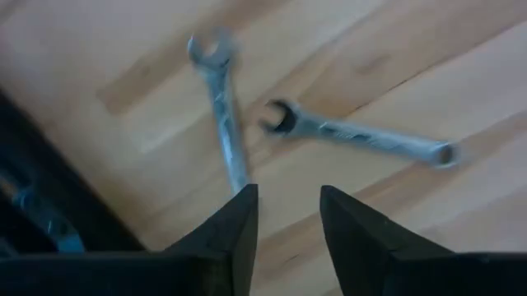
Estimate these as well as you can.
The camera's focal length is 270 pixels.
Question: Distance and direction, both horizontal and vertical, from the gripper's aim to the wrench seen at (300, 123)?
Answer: Right 0.9 centimeters and up 1.8 centimeters.

